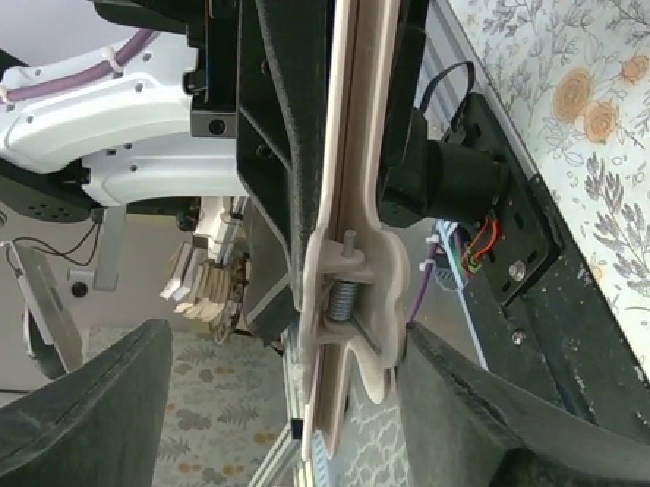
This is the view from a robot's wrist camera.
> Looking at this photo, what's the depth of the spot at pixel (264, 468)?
roughly 94.4 centimeters
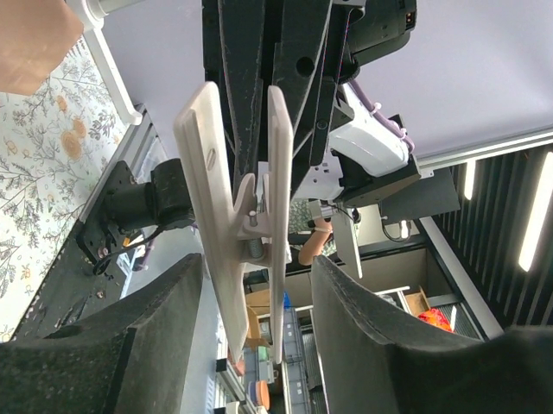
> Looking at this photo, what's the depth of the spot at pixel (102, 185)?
roughly 52.4 centimeters
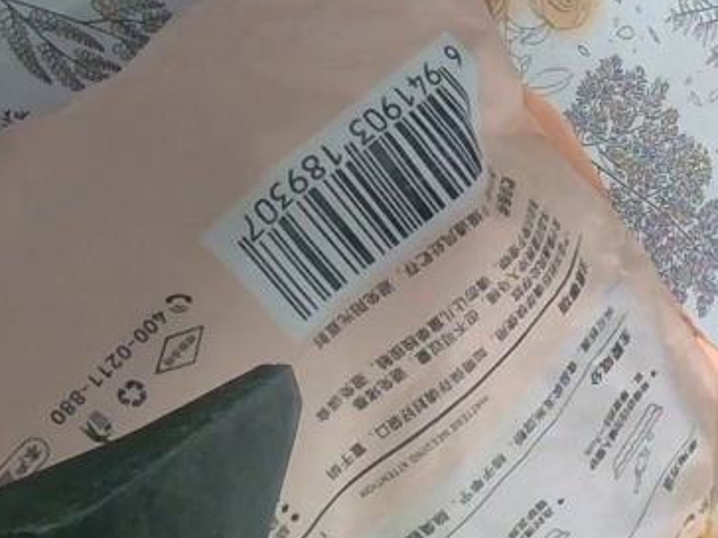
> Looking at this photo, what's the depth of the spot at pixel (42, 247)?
roughly 17.3 centimeters
